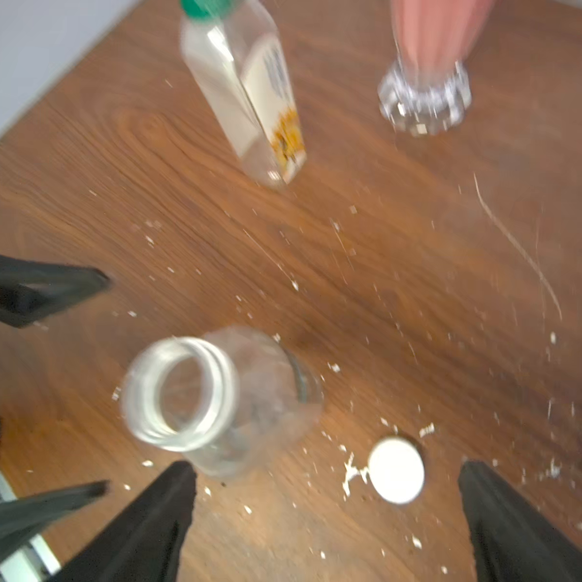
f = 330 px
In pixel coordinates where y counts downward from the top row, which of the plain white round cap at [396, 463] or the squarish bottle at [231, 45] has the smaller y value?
the squarish bottle
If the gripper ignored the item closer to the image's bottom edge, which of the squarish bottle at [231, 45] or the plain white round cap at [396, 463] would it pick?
the squarish bottle
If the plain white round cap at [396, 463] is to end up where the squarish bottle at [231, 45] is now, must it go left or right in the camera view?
left
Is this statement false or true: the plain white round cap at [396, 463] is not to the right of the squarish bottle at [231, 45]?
false
